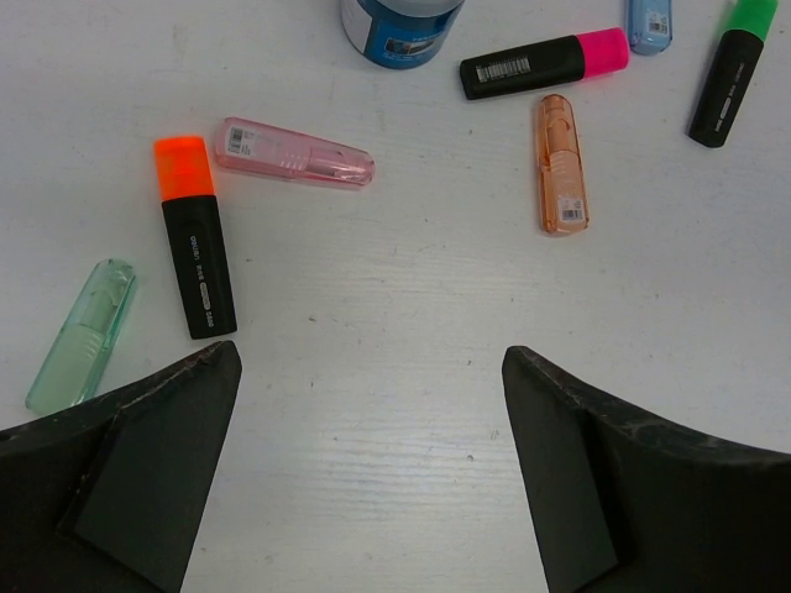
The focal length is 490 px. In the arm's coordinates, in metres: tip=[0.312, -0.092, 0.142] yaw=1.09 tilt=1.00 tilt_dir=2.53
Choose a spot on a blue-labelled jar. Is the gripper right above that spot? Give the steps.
Blue-labelled jar: pixel (399, 33)
Spot straight below the gripper: (331, 352)
Error right in the image ≈ 0.027 m
Error up in the image ≈ 0.164 m
Image right, in the arm's axes = (cos(yaw), sin(yaw)) = (cos(1.09), sin(1.09)) = (0.462, 0.887)
Image up, in the arm's axes = (-sin(yaw), cos(yaw)) = (-0.887, 0.462)
Move = error right * image right + error up * image up = 0.027 * (0.462, 0.887) + 0.164 * (-0.887, 0.462) = (-0.133, 0.100) m
Goal = tip + move = (0.312, -0.092) + (-0.133, 0.100) = (0.179, 0.008) m
Distance to move = sqrt((-0.133)^2 + 0.100^2) = 0.166 m
Lined up (within 0.02 m)? 0.166 >= 0.02, so no
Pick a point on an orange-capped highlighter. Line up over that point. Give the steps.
Orange-capped highlighter: pixel (190, 209)
Spot straight below the gripper: (331, 352)
Error right in the image ≈ -0.075 m
Error up in the image ≈ 0.073 m
Image right, in the arm's axes = (cos(yaw), sin(yaw)) = (cos(1.09), sin(1.09)) = (0.462, 0.887)
Image up, in the arm's axes = (-sin(yaw), cos(yaw)) = (-0.887, 0.462)
Move = error right * image right + error up * image up = -0.075 * (0.462, 0.887) + 0.073 * (-0.887, 0.462) = (-0.099, -0.033) m
Goal = tip + move = (0.312, -0.092) + (-0.099, -0.033) = (0.213, -0.125) m
Distance to move = sqrt((-0.099)^2 + (-0.033)^2) = 0.104 m
Lined up to begin with (within 0.02 m)? 0.104 >= 0.02, so no
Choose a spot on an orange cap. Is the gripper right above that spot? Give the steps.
Orange cap: pixel (182, 159)
Spot straight below the gripper: (331, 352)
Error right in the image ≈ -0.080 m
Error up in the image ≈ 0.098 m
Image right, in the arm's axes = (cos(yaw), sin(yaw)) = (cos(1.09), sin(1.09)) = (0.462, 0.887)
Image up, in the arm's axes = (-sin(yaw), cos(yaw)) = (-0.887, 0.462)
Move = error right * image right + error up * image up = -0.080 * (0.462, 0.887) + 0.098 * (-0.887, 0.462) = (-0.124, -0.026) m
Goal = tip + move = (0.312, -0.092) + (-0.124, -0.026) = (0.188, -0.118) m
Distance to move = sqrt((-0.124)^2 + (-0.026)^2) = 0.127 m
Lined up (within 0.02 m)? 0.127 >= 0.02, so no
